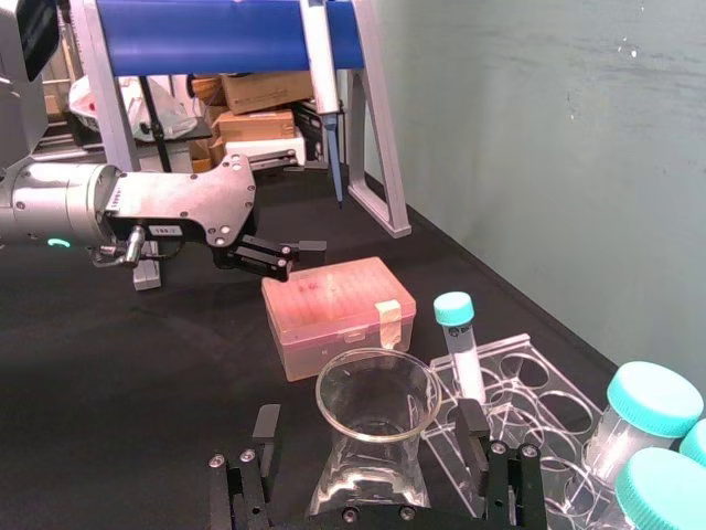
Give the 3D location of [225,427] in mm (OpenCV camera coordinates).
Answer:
(-92, 118, 318)

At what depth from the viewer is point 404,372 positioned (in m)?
0.17

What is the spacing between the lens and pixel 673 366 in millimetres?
702

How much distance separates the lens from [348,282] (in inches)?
15.24

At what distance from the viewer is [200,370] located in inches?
14.39

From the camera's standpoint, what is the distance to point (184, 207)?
28.8 cm

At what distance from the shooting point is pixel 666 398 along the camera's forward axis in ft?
0.61

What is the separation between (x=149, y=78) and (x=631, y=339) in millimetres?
1220

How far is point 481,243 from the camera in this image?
1.10m

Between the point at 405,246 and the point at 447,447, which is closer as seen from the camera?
the point at 447,447

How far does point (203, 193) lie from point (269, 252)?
6.4 centimetres

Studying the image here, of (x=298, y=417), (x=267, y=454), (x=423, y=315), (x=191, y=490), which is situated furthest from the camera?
(x=423, y=315)

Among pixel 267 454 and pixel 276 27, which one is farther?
pixel 276 27

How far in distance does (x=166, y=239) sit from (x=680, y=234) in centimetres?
71.1

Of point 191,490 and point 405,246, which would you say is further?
point 405,246

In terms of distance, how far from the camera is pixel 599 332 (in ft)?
2.71

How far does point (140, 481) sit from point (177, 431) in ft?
0.13

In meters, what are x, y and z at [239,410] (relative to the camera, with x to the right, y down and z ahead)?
(-0.085, 0.110, 0.331)

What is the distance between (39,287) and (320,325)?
34.1 cm

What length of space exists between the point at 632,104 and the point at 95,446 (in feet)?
2.65

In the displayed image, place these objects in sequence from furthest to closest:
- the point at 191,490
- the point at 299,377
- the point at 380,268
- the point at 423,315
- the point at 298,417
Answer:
the point at 423,315
the point at 380,268
the point at 299,377
the point at 298,417
the point at 191,490

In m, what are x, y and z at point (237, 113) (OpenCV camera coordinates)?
(-0.457, -0.618, 1.743)

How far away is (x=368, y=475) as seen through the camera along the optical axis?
0.16 m
